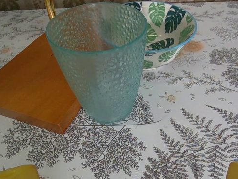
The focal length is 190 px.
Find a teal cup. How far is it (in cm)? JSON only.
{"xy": [98, 57], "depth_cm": 12.3}
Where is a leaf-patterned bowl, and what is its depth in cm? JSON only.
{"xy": [168, 28], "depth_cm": 26.9}
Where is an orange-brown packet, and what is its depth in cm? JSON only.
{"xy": [28, 86], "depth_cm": 21.4}
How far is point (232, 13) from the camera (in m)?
0.360
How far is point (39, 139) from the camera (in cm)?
18.9
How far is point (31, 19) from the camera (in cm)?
36.2
